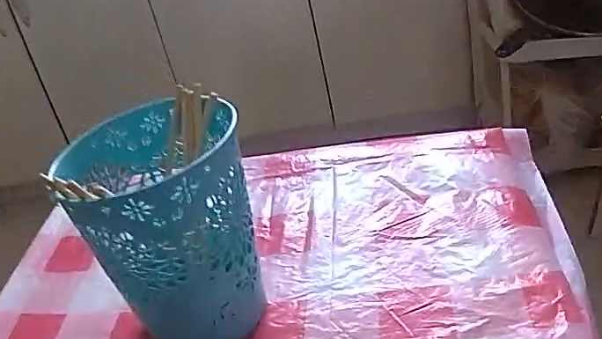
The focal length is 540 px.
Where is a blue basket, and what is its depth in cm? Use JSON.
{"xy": [176, 244], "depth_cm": 33.6}
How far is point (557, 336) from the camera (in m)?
0.319
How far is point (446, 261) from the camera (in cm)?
41.0
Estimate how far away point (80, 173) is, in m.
0.385
